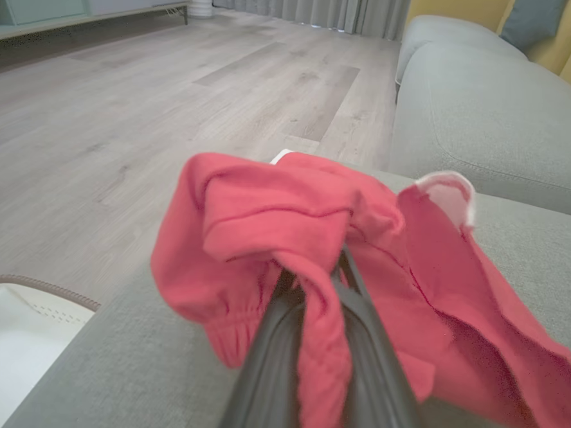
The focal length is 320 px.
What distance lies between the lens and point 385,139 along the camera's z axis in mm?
1302

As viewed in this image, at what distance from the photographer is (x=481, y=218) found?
0.30 meters

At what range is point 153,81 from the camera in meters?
1.56

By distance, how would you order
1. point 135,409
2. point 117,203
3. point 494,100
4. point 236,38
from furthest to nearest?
point 236,38 > point 117,203 > point 494,100 > point 135,409

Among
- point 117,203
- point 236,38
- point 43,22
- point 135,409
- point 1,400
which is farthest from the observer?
point 236,38

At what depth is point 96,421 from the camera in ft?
0.54

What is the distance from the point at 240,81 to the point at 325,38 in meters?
1.52

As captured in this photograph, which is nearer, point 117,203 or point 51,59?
point 117,203

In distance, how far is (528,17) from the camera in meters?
1.35

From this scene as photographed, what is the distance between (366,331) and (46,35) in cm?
270.1

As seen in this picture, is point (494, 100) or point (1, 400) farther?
point (494, 100)

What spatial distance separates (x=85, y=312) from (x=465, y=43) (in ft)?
5.26

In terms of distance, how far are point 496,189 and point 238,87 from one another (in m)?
1.42

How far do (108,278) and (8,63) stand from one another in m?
1.61

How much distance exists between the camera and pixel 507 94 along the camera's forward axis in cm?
69.1

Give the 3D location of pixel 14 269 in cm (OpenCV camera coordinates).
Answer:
(-55.4, 11.4, 67.7)

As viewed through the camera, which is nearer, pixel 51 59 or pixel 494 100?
pixel 494 100

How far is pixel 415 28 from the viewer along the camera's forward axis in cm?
178.0

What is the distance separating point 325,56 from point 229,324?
8.277ft

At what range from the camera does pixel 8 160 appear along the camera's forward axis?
981mm

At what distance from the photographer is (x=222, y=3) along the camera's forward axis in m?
3.50

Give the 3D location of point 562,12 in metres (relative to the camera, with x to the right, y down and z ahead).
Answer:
(1.199, -0.885, 1.212)

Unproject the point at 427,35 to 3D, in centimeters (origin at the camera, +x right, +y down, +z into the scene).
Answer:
(68.5, -86.8, 145.8)
